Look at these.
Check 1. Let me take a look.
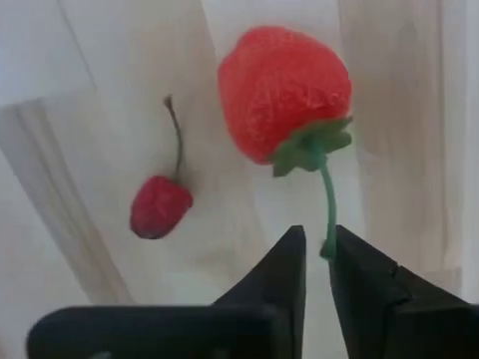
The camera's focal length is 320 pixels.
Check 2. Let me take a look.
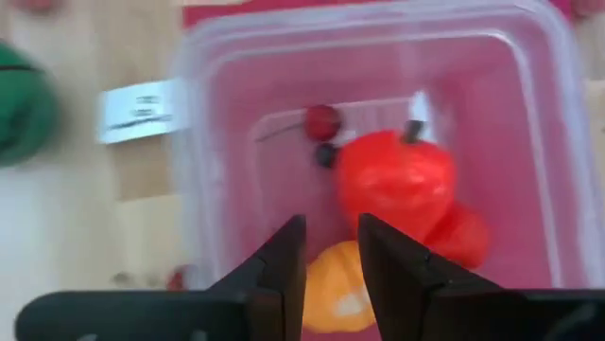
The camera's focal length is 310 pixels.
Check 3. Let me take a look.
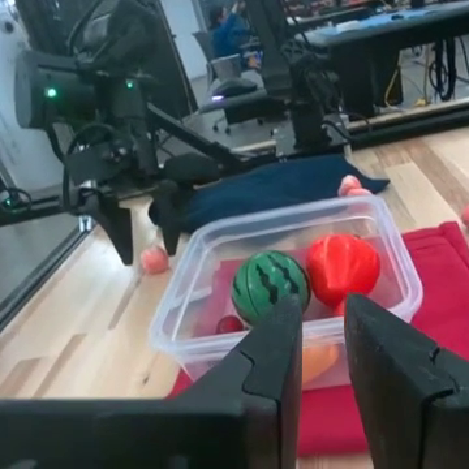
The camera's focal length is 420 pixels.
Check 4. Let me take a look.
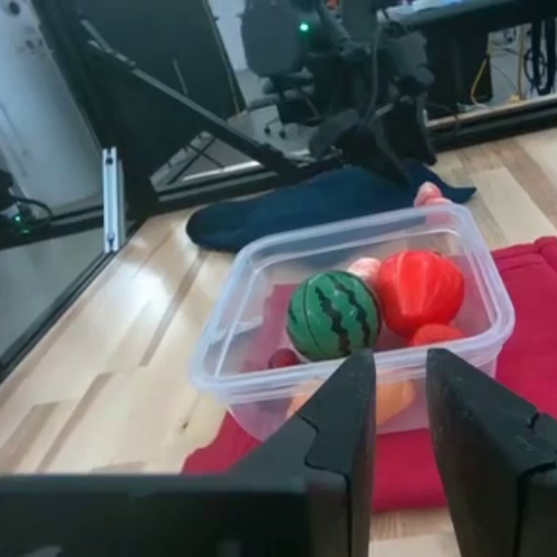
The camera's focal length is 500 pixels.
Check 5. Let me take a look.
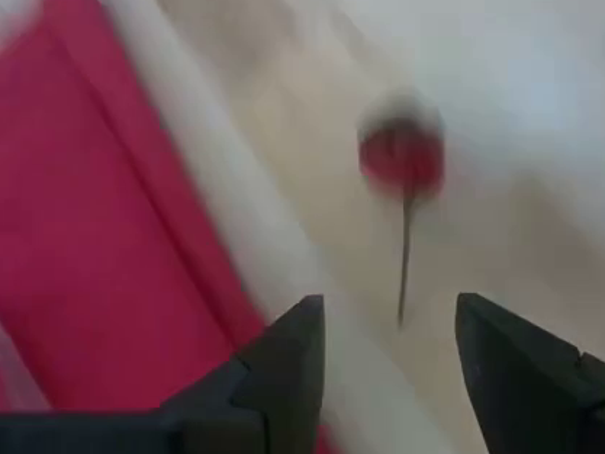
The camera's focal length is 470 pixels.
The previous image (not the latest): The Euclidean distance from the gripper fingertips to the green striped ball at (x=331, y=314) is 19.7 cm.
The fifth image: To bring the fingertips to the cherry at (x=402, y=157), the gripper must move 0.4 cm right, 3.1 cm up and 2.3 cm forward.
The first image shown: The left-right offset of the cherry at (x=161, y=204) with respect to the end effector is 5.4 cm left.
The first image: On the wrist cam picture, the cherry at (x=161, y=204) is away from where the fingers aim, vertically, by 0.8 cm up.
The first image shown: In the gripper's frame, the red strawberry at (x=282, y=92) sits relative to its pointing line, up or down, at 4.8 cm up.
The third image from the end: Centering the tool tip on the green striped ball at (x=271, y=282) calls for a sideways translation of 1.8 cm left.
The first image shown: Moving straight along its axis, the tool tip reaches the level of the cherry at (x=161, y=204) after 0.8 cm.
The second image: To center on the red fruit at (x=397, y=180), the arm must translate right.
